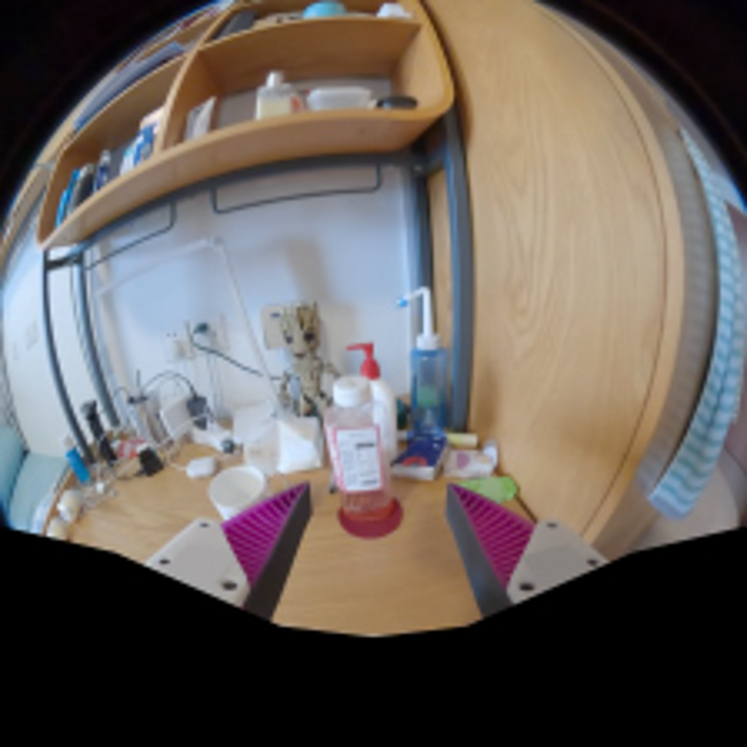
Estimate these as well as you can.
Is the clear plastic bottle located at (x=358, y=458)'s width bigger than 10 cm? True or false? False.
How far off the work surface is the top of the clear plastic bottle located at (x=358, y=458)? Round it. ~19 cm.
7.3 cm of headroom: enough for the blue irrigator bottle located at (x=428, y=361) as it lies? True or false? False.
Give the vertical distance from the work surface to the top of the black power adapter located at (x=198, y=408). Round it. ~9 cm.
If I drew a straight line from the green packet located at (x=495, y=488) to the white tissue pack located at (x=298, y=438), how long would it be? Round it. ~30 cm.
